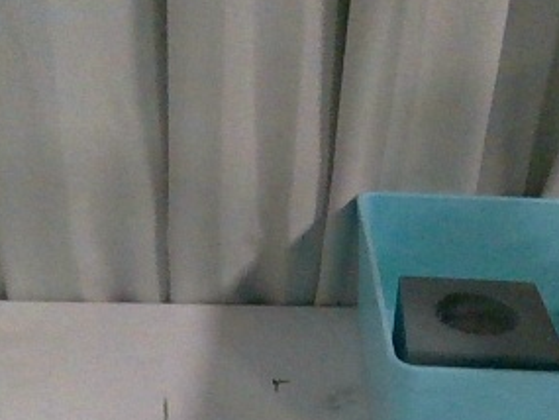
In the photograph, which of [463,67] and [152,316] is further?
[152,316]

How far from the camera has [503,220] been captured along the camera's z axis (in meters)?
0.612

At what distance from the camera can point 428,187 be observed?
1.990 ft

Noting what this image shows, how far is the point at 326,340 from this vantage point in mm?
604

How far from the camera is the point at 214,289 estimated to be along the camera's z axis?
2.097 ft

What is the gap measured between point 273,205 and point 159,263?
10.6 centimetres

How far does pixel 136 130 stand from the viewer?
57.3 centimetres

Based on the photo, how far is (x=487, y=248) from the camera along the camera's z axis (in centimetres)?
62.2

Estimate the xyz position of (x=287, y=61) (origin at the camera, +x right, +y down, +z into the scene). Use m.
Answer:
(0.004, -0.099, 0.556)

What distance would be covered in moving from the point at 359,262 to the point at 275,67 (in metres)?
0.162

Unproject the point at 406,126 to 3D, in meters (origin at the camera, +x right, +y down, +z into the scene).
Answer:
(0.091, -0.058, 0.585)

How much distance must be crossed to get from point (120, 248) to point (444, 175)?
10.02 inches

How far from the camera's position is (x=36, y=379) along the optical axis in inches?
21.31

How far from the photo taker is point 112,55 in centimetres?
54.7

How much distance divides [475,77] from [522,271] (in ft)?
0.534

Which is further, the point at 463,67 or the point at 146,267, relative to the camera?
the point at 146,267

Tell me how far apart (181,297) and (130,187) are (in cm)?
10.6

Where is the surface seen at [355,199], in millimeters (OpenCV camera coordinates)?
(57, -7, 601)

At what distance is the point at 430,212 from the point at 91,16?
11.14 inches

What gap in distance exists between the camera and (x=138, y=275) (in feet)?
2.067
